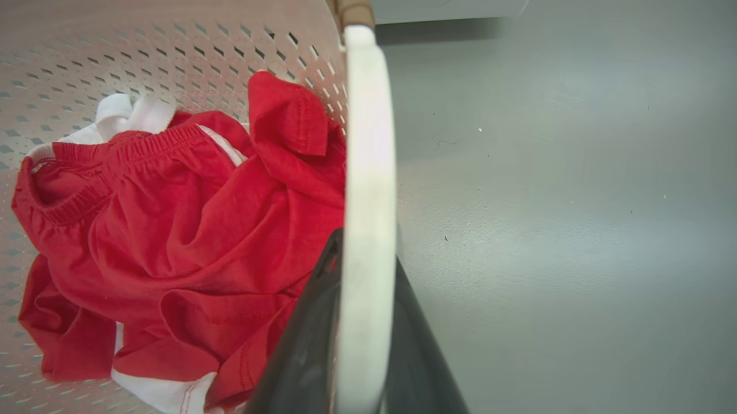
i need the depth for the point at column 201, row 345
Report lengths in m. Answer: 0.163 m
How far apart, point to point, are the point at column 84, row 42 and the point at column 201, row 345, in m? Answer: 0.197 m
How far is the point at column 77, row 375 from me, looking through this camera, in m? Answer: 0.162 m
Depth reading at the point at column 73, row 32, in m? Answer: 0.153 m
Quick one: depth of the point at column 447, row 129, in m? Answer: 0.211 m
Less than 0.3 m between the lens and the point at column 109, row 363? Answer: Yes
